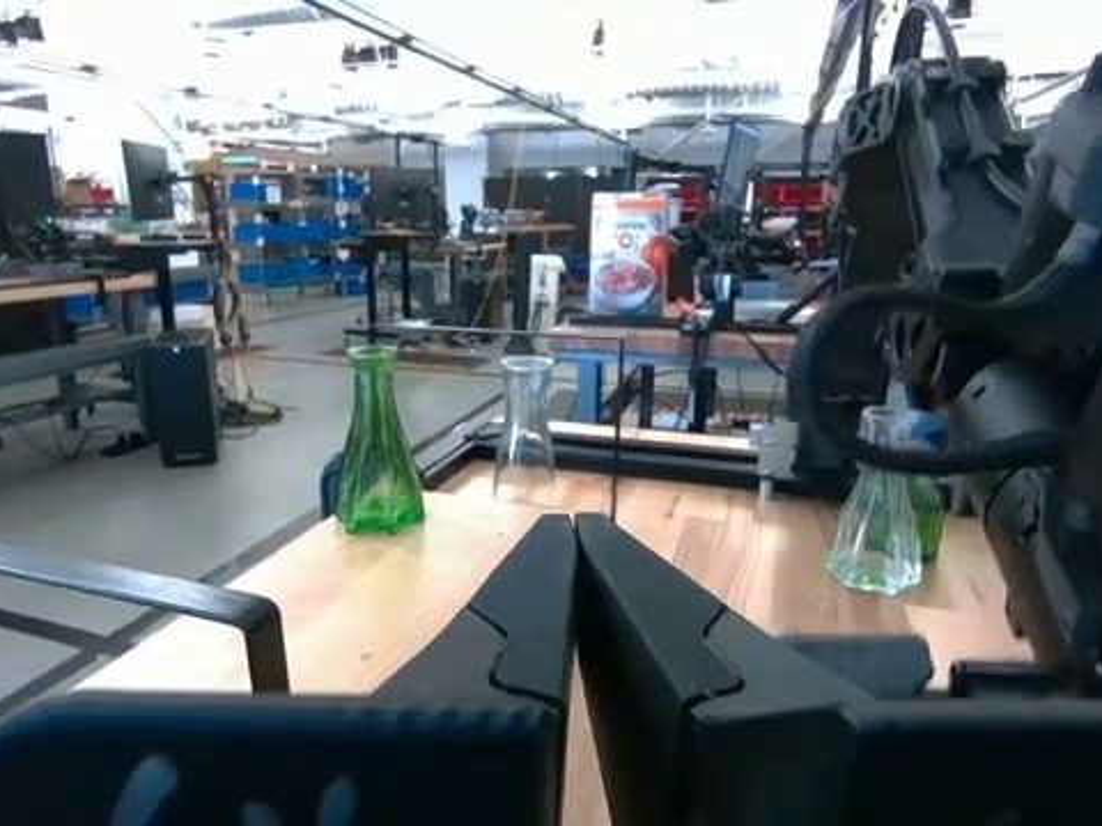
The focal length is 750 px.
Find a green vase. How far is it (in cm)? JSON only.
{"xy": [382, 501], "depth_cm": 52.9}
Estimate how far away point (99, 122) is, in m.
4.82
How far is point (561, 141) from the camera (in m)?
4.99
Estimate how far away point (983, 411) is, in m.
0.22
